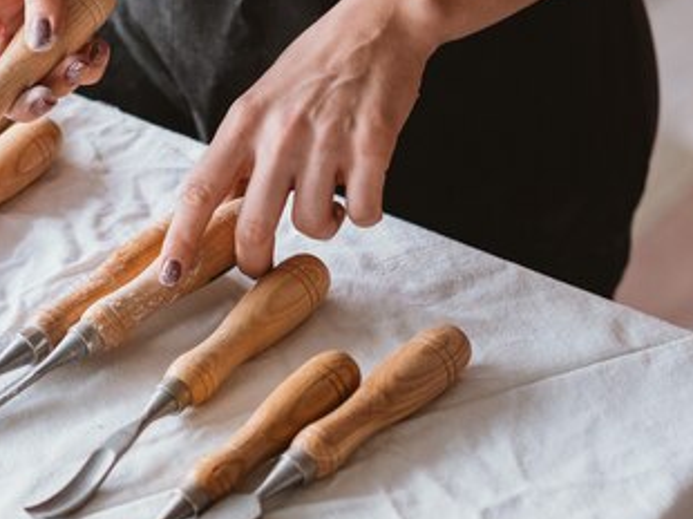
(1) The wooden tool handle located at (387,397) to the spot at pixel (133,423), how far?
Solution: 0.14 m.
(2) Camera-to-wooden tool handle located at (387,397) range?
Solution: 1.53 m.
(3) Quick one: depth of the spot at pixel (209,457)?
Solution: 1.50 m.
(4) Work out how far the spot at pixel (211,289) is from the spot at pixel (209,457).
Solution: 0.16 m.
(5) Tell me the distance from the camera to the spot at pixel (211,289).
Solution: 1.64 m.
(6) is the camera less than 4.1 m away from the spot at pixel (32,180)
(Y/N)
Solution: Y.
